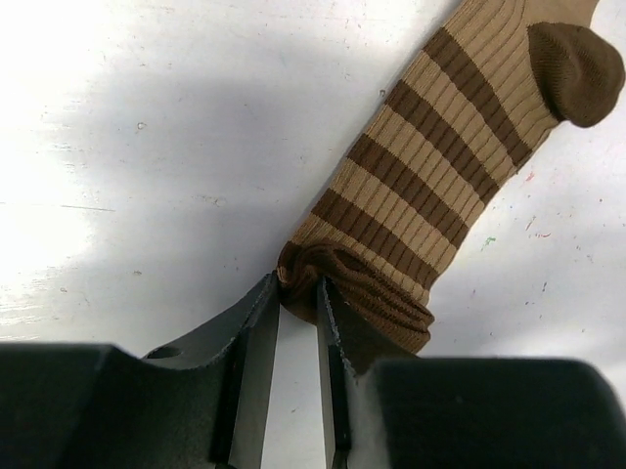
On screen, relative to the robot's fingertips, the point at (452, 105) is higher.
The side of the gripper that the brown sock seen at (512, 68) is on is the right.
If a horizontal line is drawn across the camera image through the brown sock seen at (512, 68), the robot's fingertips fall below it.
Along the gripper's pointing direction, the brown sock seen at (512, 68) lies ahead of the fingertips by 0.08 m.
